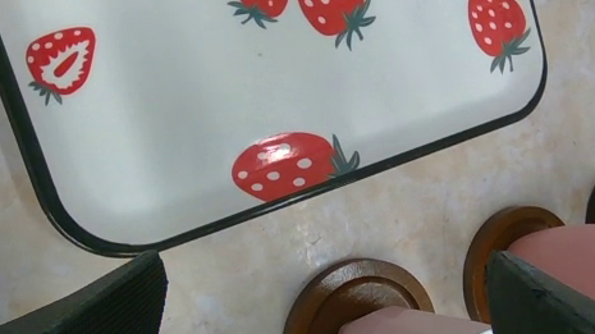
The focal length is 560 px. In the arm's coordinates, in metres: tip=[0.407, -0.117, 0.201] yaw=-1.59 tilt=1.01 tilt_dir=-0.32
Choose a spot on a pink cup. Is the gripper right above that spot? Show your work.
Pink cup: pixel (581, 255)
Going straight down, the gripper lands at: (189, 251)
Gap right in the picture ≈ 0.221 m
Gap up in the picture ≈ -0.004 m
Picture right, in the arm's axes = (cos(yaw), sin(yaw)) = (cos(-1.59), sin(-1.59)) = (-0.019, -1.000)
Picture up, in the arm's axes = (-sin(yaw), cos(yaw)) = (1.000, -0.019)
Move = gap right · picture right + gap up · picture up = 0.221 · (-0.019, -1.000) + (-0.004) · (1.000, -0.019) = (-0.008, -0.221) m
Target = tip + move = (0.407, -0.117) + (-0.008, -0.221) = (0.399, -0.338) m
Length of the move = √((-0.008)² + (-0.221)²) = 0.221 m
Lined up (within 0.02 m)? 0.221 ≥ 0.02, so no
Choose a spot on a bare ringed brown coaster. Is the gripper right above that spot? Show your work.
Bare ringed brown coaster: pixel (513, 223)
Going straight down, the gripper lands at: (189, 251)
Gap right in the picture ≈ 0.235 m
Gap up in the picture ≈ 0.018 m
Picture right, in the arm's axes = (cos(yaw), sin(yaw)) = (cos(-1.59), sin(-1.59)) = (-0.019, -1.000)
Picture up, in the arm's axes = (-sin(yaw), cos(yaw)) = (1.000, -0.019)
Move = gap right · picture right + gap up · picture up = 0.235 · (-0.019, -1.000) + 0.018 · (1.000, -0.019) = (0.014, -0.235) m
Target = tip + move = (0.407, -0.117) + (0.014, -0.235) = (0.421, -0.352) m
Length of the move = √(0.014² + (-0.235)²) = 0.235 m
Lined up (within 0.02 m)? 0.235 ≥ 0.02, so no
